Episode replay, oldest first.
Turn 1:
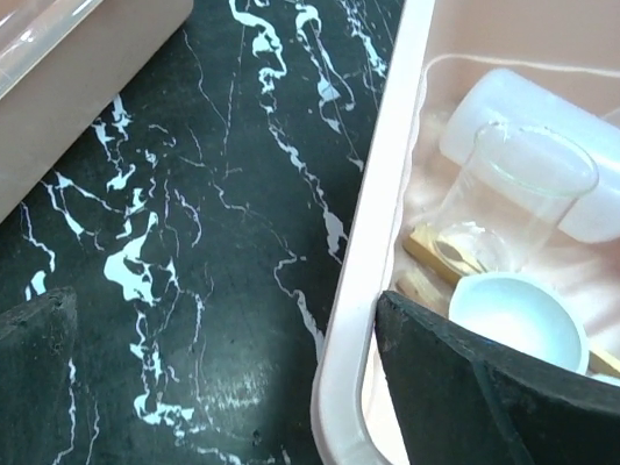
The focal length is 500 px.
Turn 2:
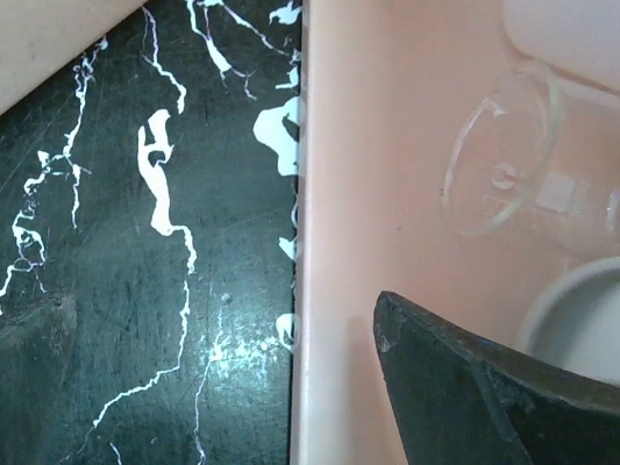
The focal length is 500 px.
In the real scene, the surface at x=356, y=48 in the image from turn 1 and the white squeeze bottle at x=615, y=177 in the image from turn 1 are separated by 18.9cm, point to point.
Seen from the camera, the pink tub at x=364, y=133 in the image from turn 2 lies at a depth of 19.7cm.
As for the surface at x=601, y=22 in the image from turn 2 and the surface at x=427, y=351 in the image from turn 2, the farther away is the surface at x=601, y=22 in the image from turn 2.
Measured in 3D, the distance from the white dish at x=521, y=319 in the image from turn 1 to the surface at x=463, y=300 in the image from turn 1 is 3.0cm.
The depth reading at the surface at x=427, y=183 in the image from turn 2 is 19.6cm.
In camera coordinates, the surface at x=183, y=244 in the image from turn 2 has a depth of 17.6cm.
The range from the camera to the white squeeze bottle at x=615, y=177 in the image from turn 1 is 29.7cm.
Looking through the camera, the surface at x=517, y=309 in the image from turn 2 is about 18.2cm away.
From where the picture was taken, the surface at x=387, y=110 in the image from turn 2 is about 20.3cm away.
